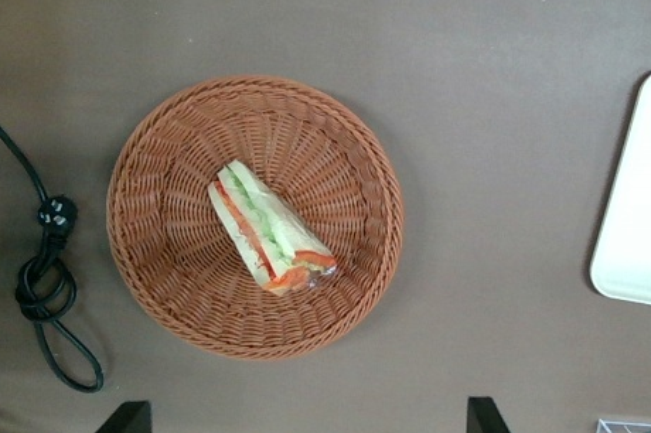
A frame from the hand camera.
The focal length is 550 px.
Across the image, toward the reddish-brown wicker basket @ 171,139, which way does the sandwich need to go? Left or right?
left
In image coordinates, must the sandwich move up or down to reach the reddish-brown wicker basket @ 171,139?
up
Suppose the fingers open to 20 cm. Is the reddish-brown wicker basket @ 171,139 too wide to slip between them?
yes
